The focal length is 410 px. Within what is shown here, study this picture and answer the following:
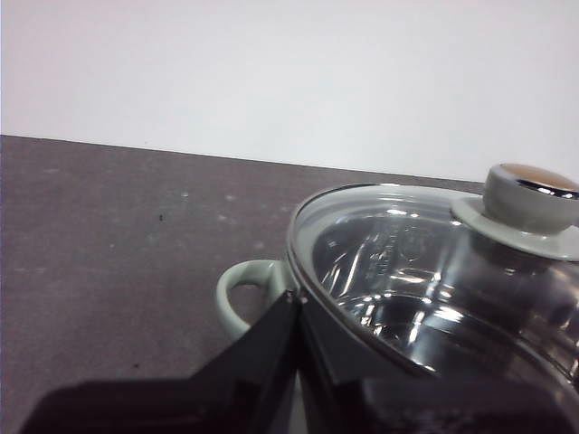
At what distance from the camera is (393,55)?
2.506 ft

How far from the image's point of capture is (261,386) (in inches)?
2.98

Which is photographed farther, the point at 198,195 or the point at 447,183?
the point at 447,183

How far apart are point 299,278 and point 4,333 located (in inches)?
9.92

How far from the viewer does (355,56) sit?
752mm

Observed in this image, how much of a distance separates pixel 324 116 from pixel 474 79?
30.8cm

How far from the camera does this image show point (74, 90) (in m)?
0.686

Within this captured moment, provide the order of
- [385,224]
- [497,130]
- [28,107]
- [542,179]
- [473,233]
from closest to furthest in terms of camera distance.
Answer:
1. [542,179]
2. [473,233]
3. [385,224]
4. [28,107]
5. [497,130]

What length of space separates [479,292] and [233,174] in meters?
0.485

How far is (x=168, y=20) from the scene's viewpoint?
66.7 cm

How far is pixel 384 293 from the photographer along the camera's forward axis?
327mm

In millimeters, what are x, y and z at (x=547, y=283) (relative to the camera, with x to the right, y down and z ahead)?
(172, 45, 283)

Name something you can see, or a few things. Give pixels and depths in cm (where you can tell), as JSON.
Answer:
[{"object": "lid", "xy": [425, 271], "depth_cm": 33.0}, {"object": "looped side handle", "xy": [237, 295]}]

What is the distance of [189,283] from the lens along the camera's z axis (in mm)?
403

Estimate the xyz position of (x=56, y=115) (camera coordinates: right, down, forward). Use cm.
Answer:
(-40.4, -17.3, 69.6)

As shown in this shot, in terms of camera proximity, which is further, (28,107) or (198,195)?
(28,107)

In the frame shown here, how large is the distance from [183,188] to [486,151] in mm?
655

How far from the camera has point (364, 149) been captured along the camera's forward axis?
0.840 m
